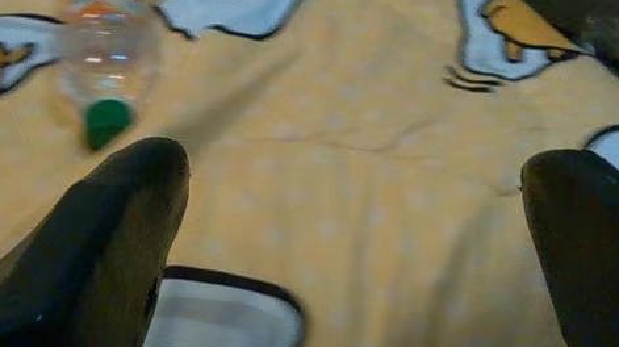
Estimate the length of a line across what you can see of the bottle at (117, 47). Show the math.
Actual span ≈ 6.4 cm
Edge pixels: (58, 47), (158, 47)
Apparent span = 158 − 58 = 100 px
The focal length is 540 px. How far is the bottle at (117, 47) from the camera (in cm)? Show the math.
Depth = focal length × actual span ÷ apparent span = 540 × 6.4 ÷ 100 = 34.6 cm
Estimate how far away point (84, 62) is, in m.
0.332
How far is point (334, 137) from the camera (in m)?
0.322
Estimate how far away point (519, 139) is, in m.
0.344
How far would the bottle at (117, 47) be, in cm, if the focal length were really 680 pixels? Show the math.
Depth = focal length × actual span ÷ apparent span = 680 × 6.4 ÷ 100 = 43.5 cm
